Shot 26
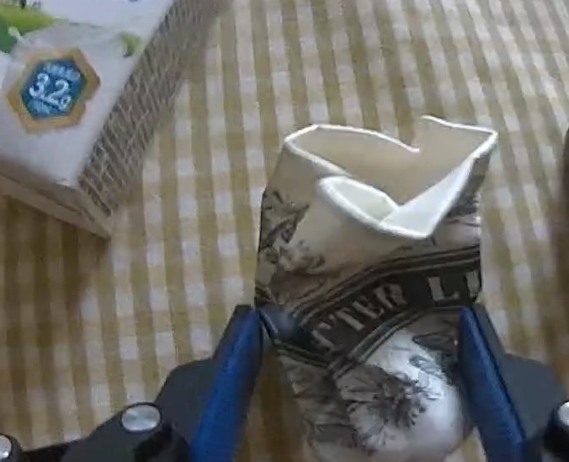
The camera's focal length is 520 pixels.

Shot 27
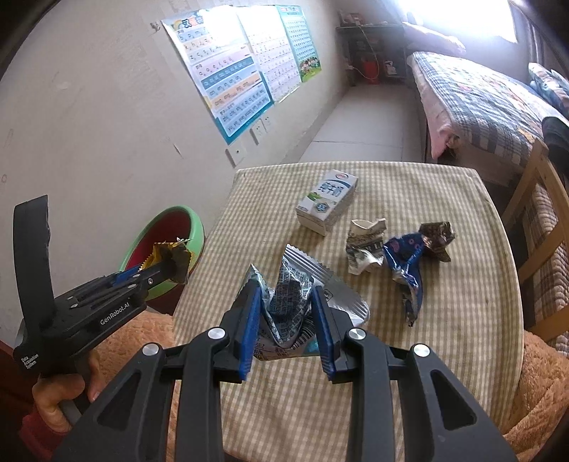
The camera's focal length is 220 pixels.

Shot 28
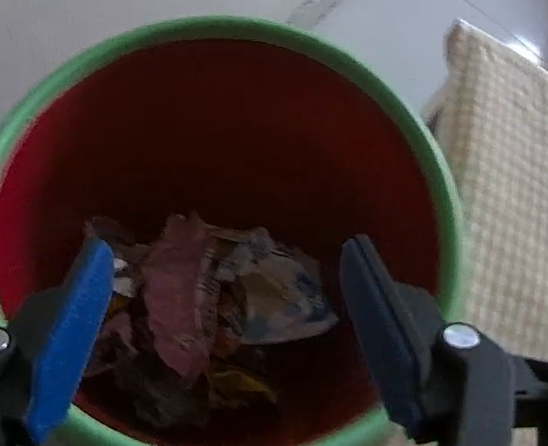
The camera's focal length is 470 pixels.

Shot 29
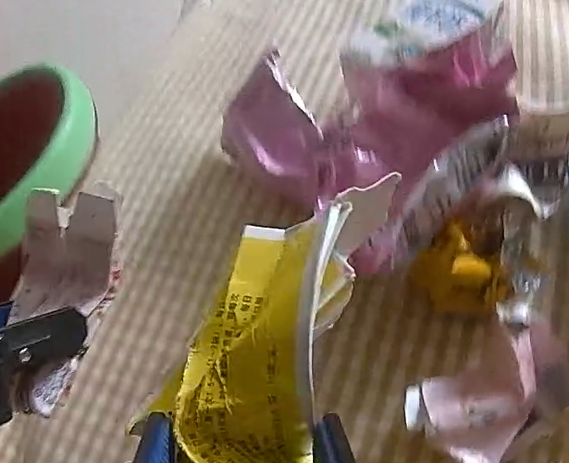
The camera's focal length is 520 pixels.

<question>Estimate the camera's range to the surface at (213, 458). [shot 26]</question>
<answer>Maybe 8.0 centimetres.</answer>
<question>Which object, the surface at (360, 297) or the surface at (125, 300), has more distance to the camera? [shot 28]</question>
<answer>That would be the surface at (125, 300).</answer>
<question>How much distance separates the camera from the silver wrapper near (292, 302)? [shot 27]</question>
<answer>Depth: 11.5 centimetres.</answer>
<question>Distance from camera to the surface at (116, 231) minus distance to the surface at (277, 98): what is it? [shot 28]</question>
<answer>6.6 centimetres more distance.</answer>
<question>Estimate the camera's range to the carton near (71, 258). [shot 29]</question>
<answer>Roughly 21.9 centimetres from the viewpoint.</answer>
